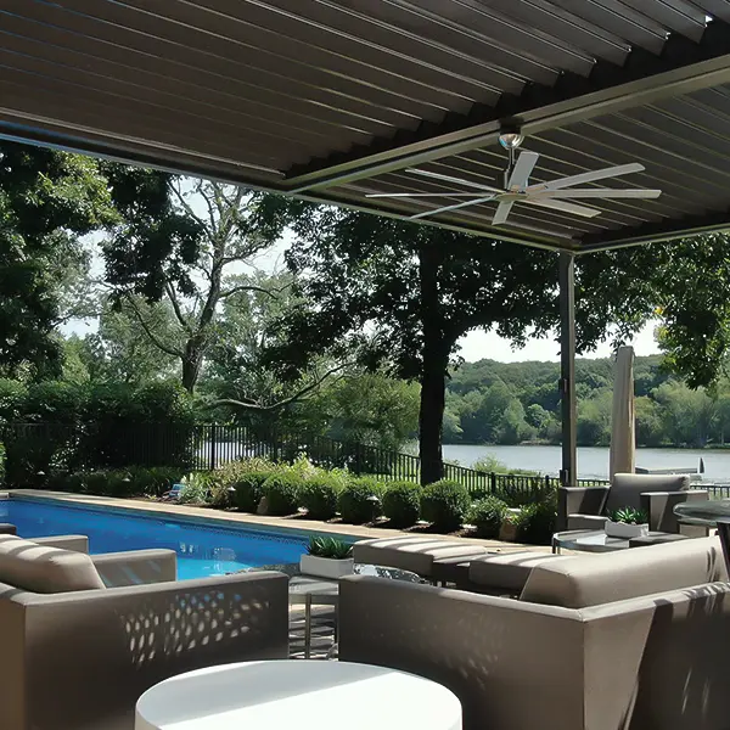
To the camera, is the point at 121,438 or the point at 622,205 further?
the point at 121,438

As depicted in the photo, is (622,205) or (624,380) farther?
(624,380)

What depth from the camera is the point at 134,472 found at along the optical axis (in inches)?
592

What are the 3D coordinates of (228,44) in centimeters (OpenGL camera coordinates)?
(-66, 154, -446)

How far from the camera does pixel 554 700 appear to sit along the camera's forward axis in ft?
9.43

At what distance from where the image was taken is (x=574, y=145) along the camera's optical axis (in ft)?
20.4

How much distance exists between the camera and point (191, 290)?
20500 mm

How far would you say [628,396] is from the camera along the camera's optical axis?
9.15 meters

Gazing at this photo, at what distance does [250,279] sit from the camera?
27.2 meters

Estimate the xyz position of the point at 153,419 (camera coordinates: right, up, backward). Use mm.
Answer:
(-3892, -998, -17172)

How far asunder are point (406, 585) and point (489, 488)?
404 inches

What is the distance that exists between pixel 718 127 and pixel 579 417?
12816 millimetres

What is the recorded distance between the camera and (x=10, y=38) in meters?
4.37

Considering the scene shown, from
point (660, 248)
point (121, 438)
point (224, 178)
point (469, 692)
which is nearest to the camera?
point (469, 692)

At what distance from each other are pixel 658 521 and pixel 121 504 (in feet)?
26.7

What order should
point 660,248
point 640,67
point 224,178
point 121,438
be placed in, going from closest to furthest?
point 640,67, point 224,178, point 660,248, point 121,438

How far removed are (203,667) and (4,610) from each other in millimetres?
760

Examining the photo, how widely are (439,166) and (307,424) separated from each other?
1799 centimetres

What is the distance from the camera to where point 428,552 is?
17.4 feet

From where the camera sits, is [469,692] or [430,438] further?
[430,438]

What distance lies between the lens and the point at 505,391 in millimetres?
21312

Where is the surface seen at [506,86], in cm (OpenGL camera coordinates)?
(78, 153, -512)

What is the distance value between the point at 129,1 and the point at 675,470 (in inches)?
385
